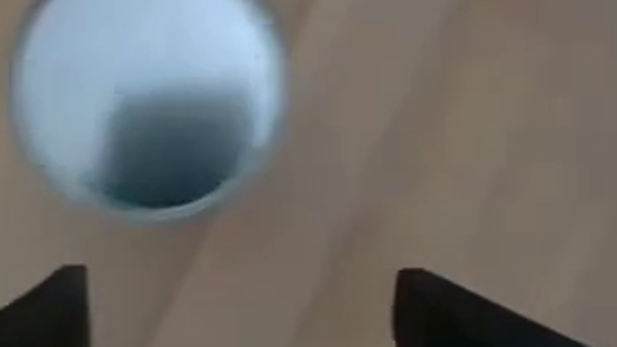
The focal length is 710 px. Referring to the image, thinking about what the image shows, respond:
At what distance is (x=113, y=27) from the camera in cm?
17.0

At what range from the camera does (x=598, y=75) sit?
300 mm

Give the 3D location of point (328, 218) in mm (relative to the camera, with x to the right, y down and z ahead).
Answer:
(7, 18, 283)

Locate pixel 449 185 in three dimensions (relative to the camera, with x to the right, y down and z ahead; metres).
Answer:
(0.053, 0.005, 0.291)

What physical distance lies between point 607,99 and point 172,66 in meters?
0.196

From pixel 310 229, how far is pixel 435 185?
0.052m

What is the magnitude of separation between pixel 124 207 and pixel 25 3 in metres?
0.125

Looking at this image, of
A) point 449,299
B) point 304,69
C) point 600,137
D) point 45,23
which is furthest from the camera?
point 600,137

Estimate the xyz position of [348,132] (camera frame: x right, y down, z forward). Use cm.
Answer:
(1.4, -1.6, 28.3)

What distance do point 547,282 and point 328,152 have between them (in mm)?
102

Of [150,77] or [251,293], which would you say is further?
[251,293]

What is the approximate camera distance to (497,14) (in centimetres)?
29.1

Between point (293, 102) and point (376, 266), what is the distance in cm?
7.3

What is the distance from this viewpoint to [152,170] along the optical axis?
17.6 cm

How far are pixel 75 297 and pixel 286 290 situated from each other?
0.651ft

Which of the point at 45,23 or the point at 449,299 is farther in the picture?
the point at 45,23

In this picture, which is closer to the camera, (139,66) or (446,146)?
(139,66)

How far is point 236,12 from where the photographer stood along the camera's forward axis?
176mm

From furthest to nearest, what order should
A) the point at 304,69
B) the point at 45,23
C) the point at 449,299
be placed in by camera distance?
the point at 304,69 → the point at 45,23 → the point at 449,299

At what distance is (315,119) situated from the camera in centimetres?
28.0

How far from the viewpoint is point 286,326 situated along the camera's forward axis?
0.283 meters

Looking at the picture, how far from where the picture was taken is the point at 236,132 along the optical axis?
17.9 centimetres

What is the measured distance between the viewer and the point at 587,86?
29.9 cm
